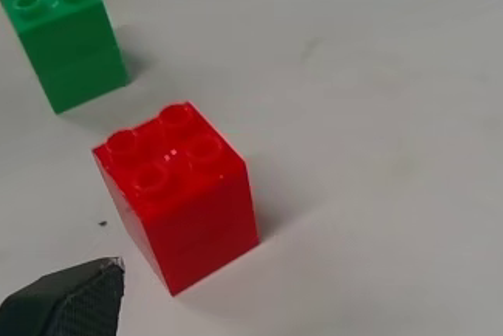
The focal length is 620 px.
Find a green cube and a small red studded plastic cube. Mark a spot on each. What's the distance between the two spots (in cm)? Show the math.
Green cube: at (54, 10), depth ≈ 20.0 cm
Small red studded plastic cube: at (175, 178), depth ≈ 15.1 cm
Offset in the image plane ≈ 7.5 cm
Depth offset = 20.0 − 15.1 = 4.9 cm
Straight-line distance = √(offset in the image plane² + depth offset²) = √(7.5² + 4.9²) = 9.0 cm
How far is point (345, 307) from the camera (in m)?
0.159
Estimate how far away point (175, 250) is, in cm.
15.6
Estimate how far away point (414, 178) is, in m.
0.185
